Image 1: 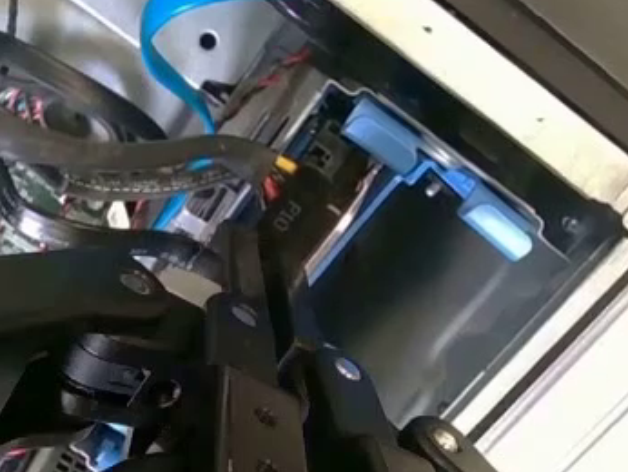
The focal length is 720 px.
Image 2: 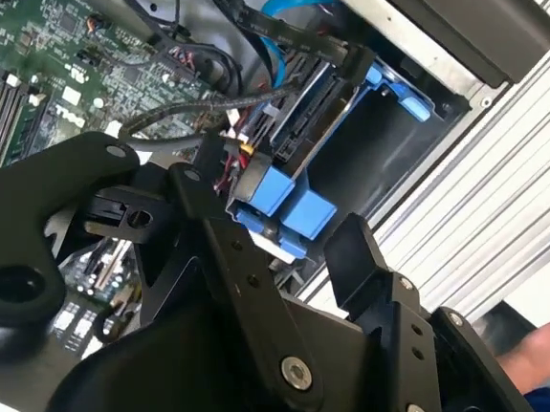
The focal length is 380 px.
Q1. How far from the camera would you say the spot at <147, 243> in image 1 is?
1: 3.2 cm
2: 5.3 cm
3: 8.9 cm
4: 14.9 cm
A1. 4

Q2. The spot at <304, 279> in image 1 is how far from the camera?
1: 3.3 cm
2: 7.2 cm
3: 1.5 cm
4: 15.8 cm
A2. 4

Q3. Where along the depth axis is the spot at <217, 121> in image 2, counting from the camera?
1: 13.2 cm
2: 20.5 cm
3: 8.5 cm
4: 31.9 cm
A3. 4

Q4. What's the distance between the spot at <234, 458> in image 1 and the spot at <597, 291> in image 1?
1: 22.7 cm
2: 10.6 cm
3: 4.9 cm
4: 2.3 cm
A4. 2

